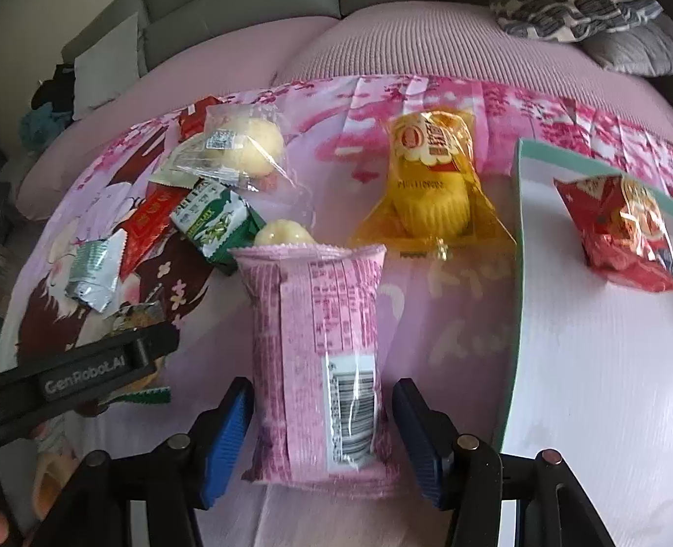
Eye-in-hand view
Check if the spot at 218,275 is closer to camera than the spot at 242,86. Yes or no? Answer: Yes
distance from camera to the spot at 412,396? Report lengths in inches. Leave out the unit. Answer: 3.8
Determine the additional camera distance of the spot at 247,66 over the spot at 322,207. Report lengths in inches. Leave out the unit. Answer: 9.8
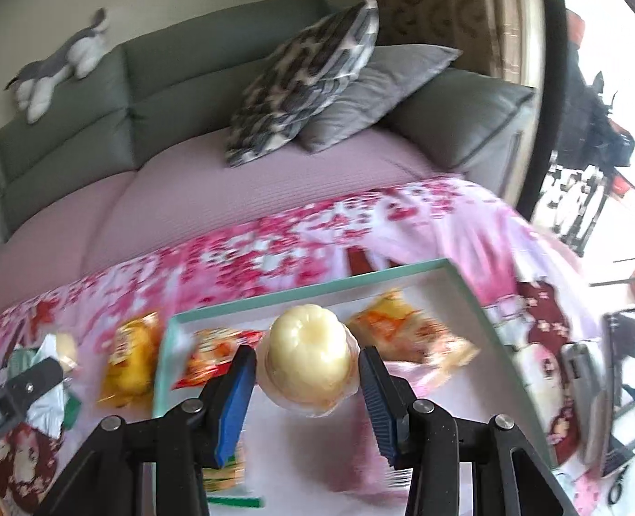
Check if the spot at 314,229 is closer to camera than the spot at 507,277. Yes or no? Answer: No
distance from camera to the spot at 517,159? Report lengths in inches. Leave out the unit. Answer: 20.5
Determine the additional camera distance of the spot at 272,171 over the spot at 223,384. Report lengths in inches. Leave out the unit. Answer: 15.7
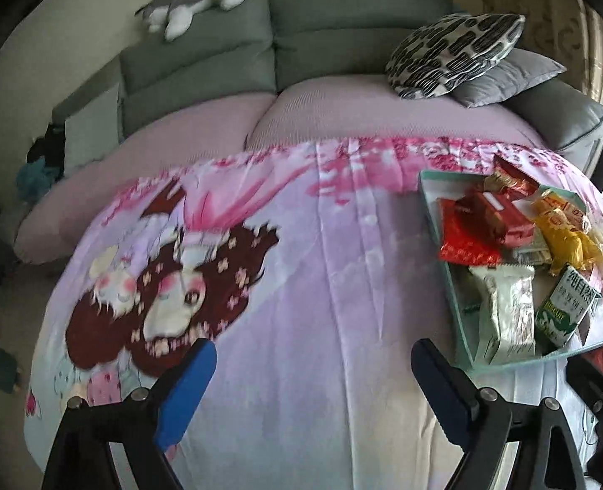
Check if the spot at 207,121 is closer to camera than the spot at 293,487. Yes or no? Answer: No
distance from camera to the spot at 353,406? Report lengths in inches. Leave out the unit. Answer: 6.0
